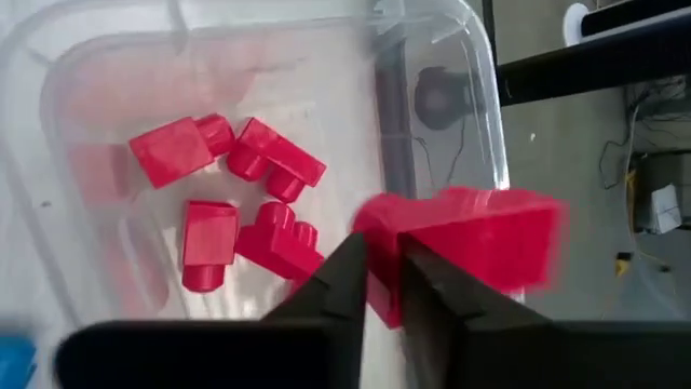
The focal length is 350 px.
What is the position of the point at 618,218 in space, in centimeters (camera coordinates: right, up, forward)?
(175.1, -14.7, 222.7)

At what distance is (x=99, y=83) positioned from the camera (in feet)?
0.722

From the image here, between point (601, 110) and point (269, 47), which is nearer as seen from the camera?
point (269, 47)

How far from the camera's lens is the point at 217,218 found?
0.753 ft

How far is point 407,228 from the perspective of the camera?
0.097 metres

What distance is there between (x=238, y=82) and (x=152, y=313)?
176 millimetres

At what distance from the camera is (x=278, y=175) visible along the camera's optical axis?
0.856 feet

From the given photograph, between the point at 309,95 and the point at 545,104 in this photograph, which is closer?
the point at 309,95

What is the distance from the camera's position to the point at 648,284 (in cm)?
251.0

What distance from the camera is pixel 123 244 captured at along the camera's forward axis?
9.10 inches

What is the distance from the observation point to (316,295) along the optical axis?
6.7 centimetres

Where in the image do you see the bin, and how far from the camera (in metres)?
(65, 88), 0.212 metres

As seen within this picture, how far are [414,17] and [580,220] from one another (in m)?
2.303

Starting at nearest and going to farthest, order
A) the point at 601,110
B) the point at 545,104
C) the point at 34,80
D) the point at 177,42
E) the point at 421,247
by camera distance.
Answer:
the point at 421,247 < the point at 34,80 < the point at 177,42 < the point at 545,104 < the point at 601,110

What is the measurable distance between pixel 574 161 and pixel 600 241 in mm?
584

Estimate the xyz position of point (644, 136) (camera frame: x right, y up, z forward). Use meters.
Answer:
(1.956, 0.386, 2.271)

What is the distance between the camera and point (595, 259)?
2131 millimetres

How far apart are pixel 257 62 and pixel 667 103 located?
9.603ft

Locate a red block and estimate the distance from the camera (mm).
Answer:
(464, 243), 103 mm
